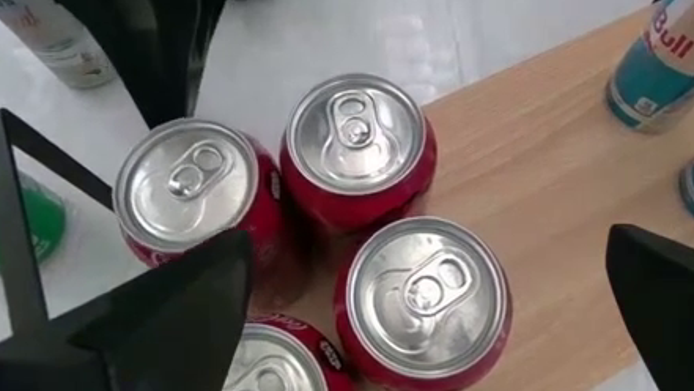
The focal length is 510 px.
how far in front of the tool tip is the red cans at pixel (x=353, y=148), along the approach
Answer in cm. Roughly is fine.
9 cm
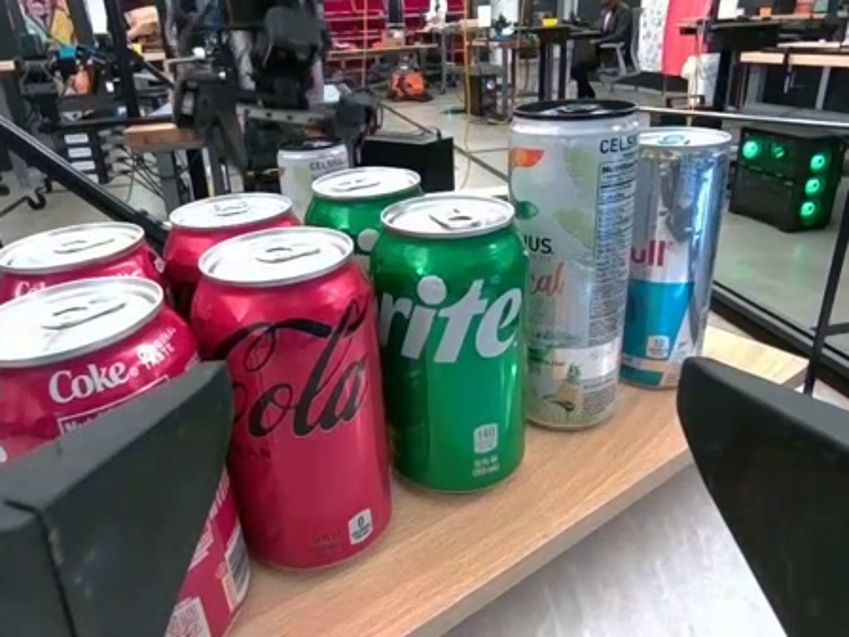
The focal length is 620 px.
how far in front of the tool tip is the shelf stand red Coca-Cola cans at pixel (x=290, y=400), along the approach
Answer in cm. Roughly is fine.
9 cm
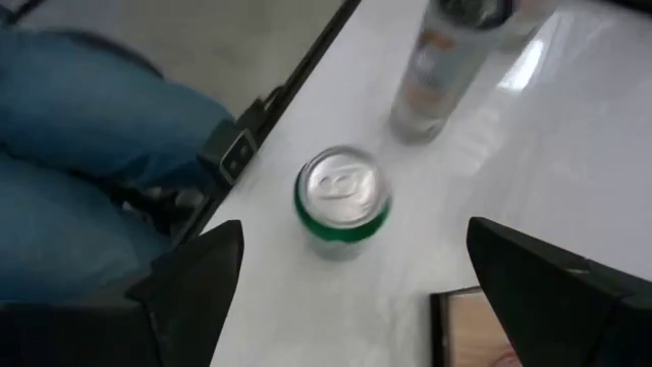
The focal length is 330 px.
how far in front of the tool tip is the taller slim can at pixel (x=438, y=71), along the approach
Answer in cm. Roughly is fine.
17 cm
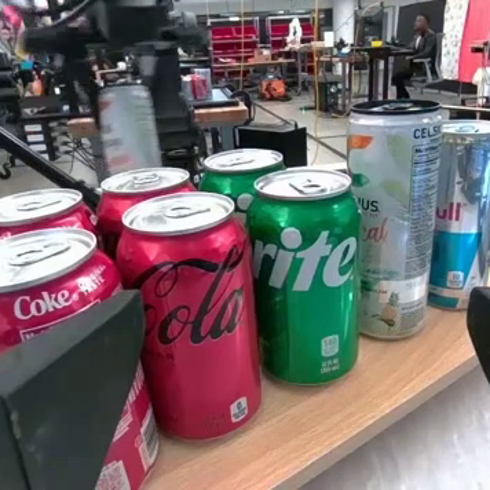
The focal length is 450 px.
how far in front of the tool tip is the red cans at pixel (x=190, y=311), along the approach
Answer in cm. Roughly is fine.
9 cm
